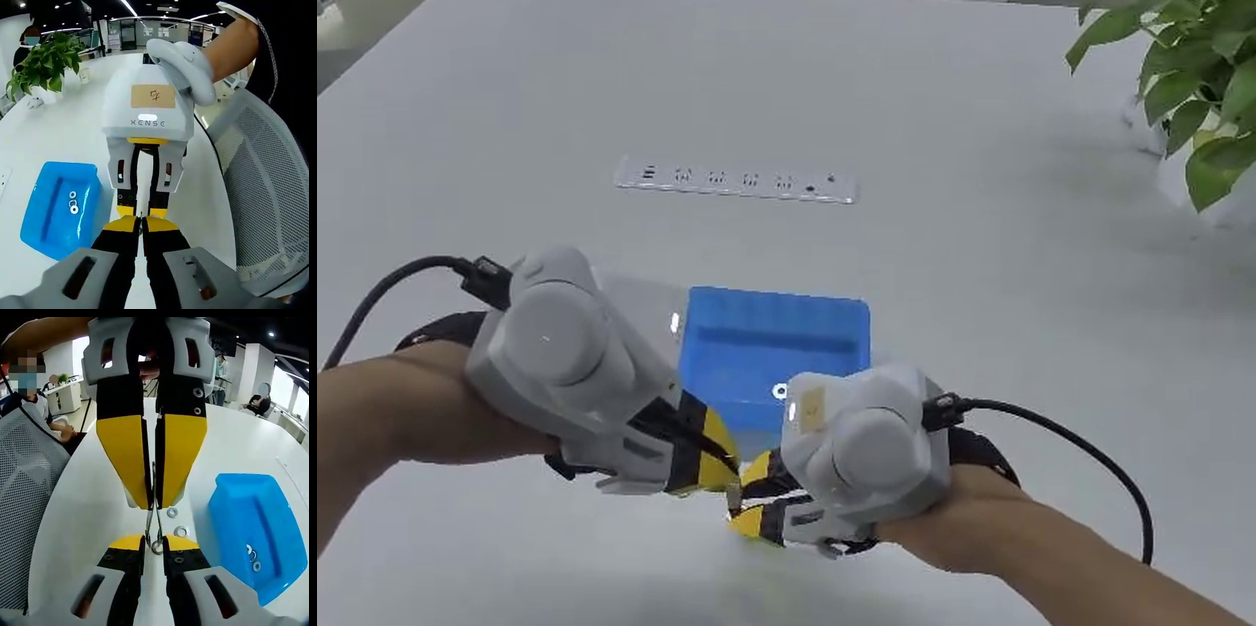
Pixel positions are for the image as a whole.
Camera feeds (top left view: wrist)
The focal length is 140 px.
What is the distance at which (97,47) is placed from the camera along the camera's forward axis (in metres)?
1.146

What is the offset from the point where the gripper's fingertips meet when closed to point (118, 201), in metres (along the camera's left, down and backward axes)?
(0.033, -0.004, -0.035)

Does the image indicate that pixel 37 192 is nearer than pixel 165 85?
No

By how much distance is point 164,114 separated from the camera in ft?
0.236

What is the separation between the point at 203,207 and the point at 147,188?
11.1 cm

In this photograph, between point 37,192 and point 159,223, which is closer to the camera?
point 159,223

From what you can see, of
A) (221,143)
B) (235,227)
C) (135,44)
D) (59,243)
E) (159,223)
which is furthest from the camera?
(135,44)

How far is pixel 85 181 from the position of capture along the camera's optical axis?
236mm

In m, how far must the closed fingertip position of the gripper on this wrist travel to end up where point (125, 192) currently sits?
0.045

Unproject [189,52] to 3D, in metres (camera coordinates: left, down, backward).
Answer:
(-0.023, -0.062, -0.064)

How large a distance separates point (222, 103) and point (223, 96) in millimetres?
262

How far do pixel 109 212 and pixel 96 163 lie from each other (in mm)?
116

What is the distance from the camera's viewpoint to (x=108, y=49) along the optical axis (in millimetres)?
4320

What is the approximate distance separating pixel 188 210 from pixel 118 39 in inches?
248.07

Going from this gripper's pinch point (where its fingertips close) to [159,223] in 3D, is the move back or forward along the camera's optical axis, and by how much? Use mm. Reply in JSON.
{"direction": "back", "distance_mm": 21}

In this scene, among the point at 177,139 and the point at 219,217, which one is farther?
the point at 219,217

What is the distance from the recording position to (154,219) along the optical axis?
0.105 meters

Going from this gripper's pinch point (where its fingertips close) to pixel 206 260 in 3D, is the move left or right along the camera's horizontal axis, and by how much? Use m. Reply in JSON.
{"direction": "right", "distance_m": 0.035}

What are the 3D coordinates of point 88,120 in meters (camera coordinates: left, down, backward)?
(0.202, -0.108, -0.377)

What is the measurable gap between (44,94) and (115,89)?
25.61 inches

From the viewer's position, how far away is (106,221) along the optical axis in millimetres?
200

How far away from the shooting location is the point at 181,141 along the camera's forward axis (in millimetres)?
138

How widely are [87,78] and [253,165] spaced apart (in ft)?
2.636

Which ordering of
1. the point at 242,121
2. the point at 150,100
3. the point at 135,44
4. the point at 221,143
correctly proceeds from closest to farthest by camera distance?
the point at 150,100
the point at 242,121
the point at 221,143
the point at 135,44

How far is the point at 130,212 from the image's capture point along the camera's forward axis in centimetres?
15.0

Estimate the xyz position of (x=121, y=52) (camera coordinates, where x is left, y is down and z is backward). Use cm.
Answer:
(116.8, -400.2, -410.5)

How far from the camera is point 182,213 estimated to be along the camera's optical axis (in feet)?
0.711
